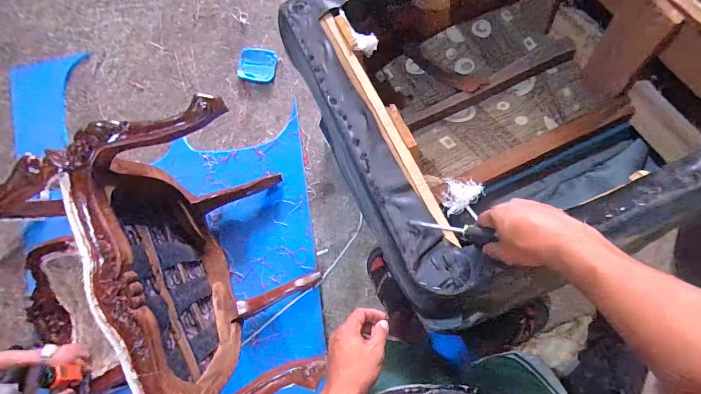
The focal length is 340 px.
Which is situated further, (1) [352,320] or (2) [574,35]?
(2) [574,35]

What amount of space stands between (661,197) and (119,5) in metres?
1.809

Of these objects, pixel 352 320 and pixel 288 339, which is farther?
pixel 288 339

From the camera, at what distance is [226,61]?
1331 millimetres

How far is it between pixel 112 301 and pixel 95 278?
0.189 ft

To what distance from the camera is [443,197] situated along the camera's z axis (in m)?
0.741

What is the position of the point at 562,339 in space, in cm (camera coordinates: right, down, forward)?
(67.9, 45.7, 110.4)

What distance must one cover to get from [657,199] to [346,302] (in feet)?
3.156

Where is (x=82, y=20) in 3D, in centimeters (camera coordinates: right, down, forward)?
(-110.2, -72.6, 141.4)

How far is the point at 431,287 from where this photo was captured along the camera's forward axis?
495 mm

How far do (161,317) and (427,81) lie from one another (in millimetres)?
910

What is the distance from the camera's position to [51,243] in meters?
1.294

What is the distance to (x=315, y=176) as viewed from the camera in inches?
48.62

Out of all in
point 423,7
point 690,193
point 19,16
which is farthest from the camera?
point 19,16

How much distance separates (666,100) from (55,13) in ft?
6.865

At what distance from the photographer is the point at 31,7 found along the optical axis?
1450mm

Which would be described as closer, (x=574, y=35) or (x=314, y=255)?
(x=574, y=35)

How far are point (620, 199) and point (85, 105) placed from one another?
1.743 metres

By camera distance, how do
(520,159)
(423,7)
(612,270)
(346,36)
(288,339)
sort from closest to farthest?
(612,270) → (346,36) → (520,159) → (423,7) → (288,339)

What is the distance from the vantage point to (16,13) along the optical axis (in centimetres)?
145.0

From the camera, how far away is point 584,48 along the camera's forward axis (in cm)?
78.0

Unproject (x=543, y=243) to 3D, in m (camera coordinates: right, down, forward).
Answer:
(0.202, 0.048, 0.359)

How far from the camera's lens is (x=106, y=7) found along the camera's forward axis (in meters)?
1.386
